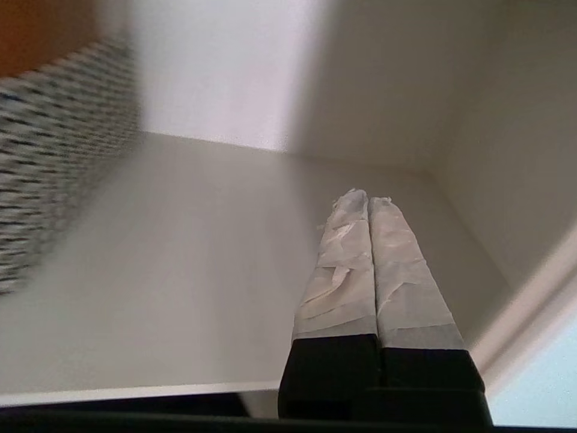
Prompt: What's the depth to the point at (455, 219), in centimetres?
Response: approx. 74.0 cm

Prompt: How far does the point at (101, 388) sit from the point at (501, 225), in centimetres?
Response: approx. 63.0 cm

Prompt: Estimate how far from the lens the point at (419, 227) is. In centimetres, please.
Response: approx. 67.8 cm

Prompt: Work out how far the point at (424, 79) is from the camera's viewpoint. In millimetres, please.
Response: approx. 751 mm

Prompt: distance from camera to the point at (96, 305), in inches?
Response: approx. 16.6 in

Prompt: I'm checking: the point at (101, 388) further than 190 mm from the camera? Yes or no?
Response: yes

